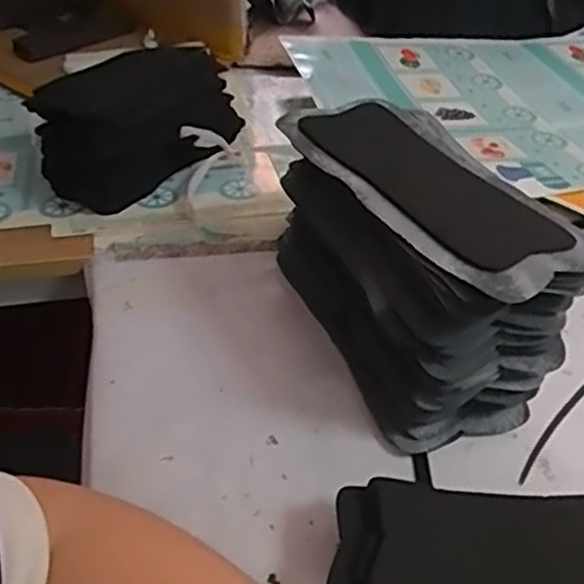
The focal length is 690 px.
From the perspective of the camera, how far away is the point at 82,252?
0.596 m

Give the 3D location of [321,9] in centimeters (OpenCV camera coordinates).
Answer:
(4.7, -44.2, 106.7)

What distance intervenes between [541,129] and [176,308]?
0.485 m

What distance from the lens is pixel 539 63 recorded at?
36.03 inches

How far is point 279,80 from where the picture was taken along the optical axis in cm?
89.1

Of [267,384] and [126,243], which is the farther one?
[126,243]

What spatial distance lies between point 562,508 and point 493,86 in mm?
610

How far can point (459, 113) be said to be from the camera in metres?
0.795

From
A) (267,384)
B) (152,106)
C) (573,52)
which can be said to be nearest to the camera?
(267,384)

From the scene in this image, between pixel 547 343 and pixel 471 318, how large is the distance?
8.3cm

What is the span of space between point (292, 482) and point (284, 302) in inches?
6.63

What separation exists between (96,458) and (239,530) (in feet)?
0.326

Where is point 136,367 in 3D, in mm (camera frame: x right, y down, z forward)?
(-107, 52, 480)

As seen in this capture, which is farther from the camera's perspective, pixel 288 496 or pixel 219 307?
pixel 219 307

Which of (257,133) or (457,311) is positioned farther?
(257,133)

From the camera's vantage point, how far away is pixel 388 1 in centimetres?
99.5

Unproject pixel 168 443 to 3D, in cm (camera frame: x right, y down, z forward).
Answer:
(-7.7, 9.4, 43.2)

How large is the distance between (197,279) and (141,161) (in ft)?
0.477

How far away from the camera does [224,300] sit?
1.811 ft

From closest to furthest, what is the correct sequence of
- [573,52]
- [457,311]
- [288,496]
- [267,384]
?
[457,311]
[288,496]
[267,384]
[573,52]

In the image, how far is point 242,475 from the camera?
0.418 m

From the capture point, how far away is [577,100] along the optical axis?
0.838 m

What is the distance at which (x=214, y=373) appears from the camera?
484 millimetres
